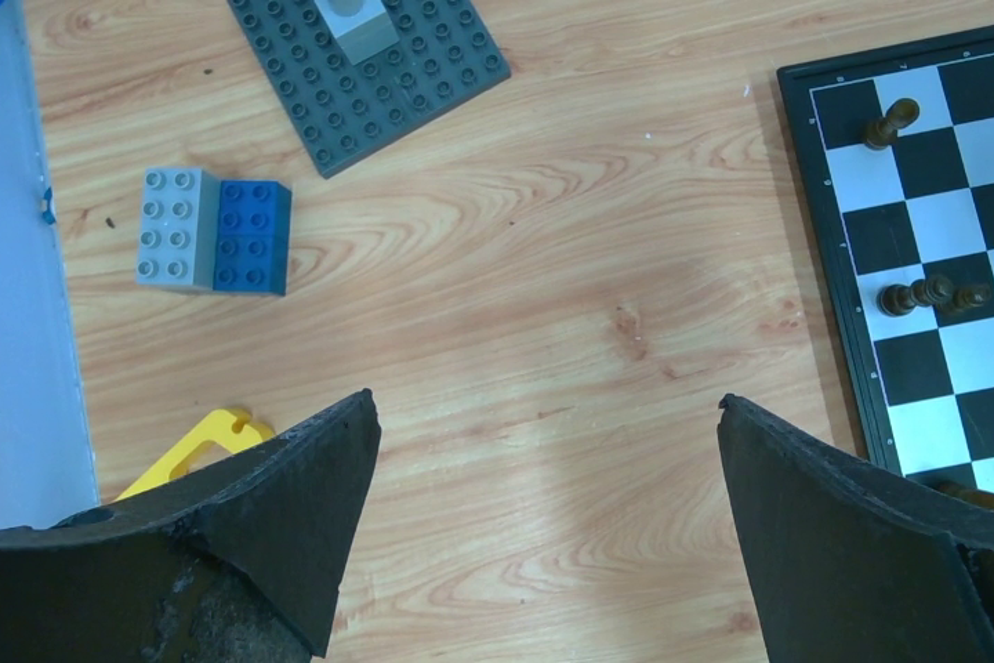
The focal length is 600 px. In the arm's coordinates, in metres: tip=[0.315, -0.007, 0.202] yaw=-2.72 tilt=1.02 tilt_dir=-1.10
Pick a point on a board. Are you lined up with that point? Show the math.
Board: at (987, 200)
Going straight down, the gripper lands at: (572, 411)
Gap right in the picture ≈ 0.224 m
Gap up in the picture ≈ 0.116 m
Picture right, in the arm's axes = (cos(yaw), sin(yaw)) = (cos(-2.72), sin(-2.72)) = (-0.912, -0.409)
Picture up, in the arm's axes = (-sin(yaw), cos(yaw)) = (0.409, -0.912)
Move = gap right × picture right + gap up × picture up = 0.224 × (-0.912, -0.409) + 0.116 × (0.409, -0.912) = (-0.157, -0.197) m
Goal = tip + move = (0.315, -0.007) + (-0.157, -0.197) = (0.158, -0.204) m
Length of the move = √((-0.157)² + (-0.197)²) = 0.252 m
Lined up (within 0.02 m)? 0.252 ≥ 0.02, so no
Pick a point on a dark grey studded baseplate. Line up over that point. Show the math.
Dark grey studded baseplate: at (358, 104)
Going straight down, the gripper lands at: (572, 411)
Gap right in the picture ≈ -0.128 m
Gap up in the picture ≈ 0.177 m
Picture right, in the arm's axes = (cos(yaw), sin(yaw)) = (cos(-2.72), sin(-2.72)) = (-0.912, -0.409)
Picture up, in the arm's axes = (-sin(yaw), cos(yaw)) = (0.409, -0.912)
Move = gap right × picture right + gap up × picture up = -0.128 × (-0.912, -0.409) + 0.177 × (0.409, -0.912) = (0.189, -0.109) m
Goal = tip + move = (0.315, -0.007) + (0.189, -0.109) = (0.504, -0.116) m
Length of the move = √(0.189² + (-0.109)²) = 0.218 m
Already lined up (within 0.02 m)? 0.218 ≥ 0.02, so no
